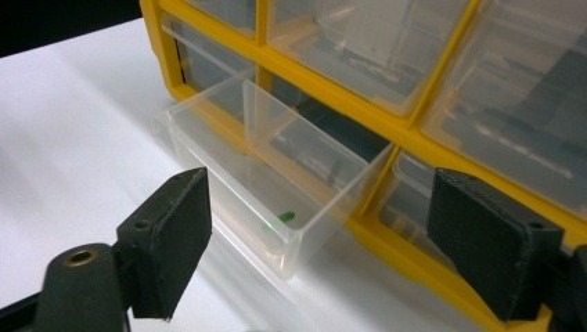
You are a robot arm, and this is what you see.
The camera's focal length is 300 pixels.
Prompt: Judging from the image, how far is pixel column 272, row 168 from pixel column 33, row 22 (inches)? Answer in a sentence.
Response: Pixel column 272, row 168 and pixel column 33, row 22 are 16.6 in apart.

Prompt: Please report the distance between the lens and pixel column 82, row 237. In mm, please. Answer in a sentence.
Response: From the lens, pixel column 82, row 237 is about 237 mm away.

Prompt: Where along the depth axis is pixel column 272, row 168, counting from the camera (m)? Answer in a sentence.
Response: Measured from the camera, pixel column 272, row 168 is 0.290 m away.

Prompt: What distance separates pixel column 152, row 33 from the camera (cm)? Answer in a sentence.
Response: Along the camera's viewing axis, pixel column 152, row 33 is 29.0 cm out.

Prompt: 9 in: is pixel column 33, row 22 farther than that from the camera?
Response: yes

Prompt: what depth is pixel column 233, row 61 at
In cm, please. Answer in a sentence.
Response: The range from the camera to pixel column 233, row 61 is 23.9 cm.

